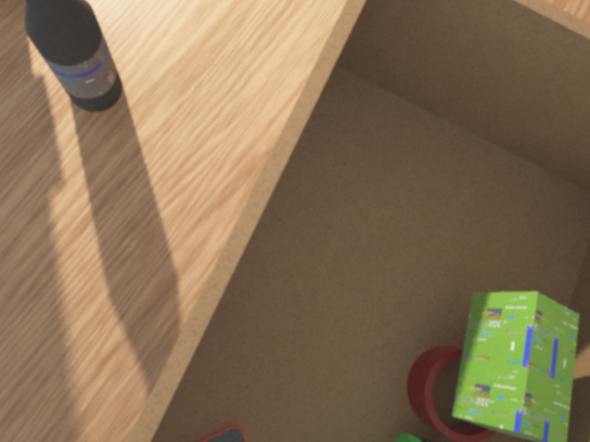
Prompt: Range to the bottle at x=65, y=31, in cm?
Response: about 41.6 cm

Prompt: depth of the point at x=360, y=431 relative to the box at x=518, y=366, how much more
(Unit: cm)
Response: about 9.7 cm

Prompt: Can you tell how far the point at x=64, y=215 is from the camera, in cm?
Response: about 54.5 cm

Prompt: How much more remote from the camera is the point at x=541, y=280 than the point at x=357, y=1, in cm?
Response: about 22.4 cm

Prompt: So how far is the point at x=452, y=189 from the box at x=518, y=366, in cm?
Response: about 22.9 cm

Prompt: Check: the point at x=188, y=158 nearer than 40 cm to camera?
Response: no

